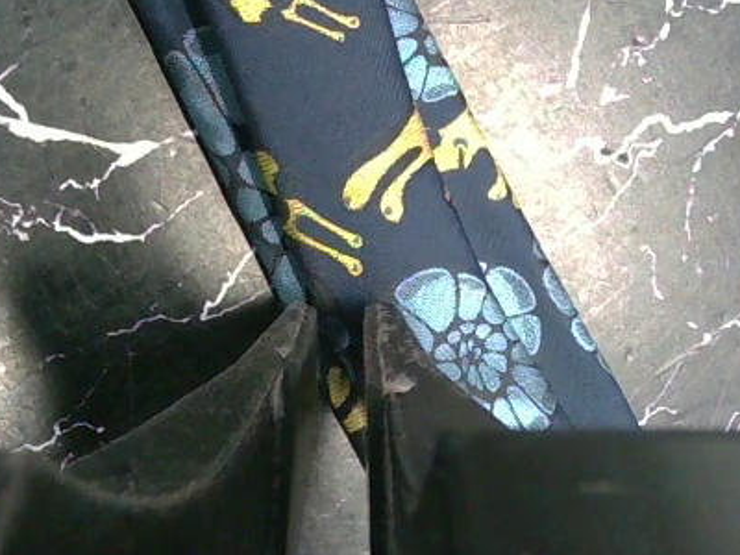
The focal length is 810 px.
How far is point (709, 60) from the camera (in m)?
0.181
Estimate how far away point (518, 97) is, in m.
0.166
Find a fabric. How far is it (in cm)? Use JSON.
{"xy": [313, 80], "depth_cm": 14.3}
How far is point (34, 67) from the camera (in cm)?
13.6
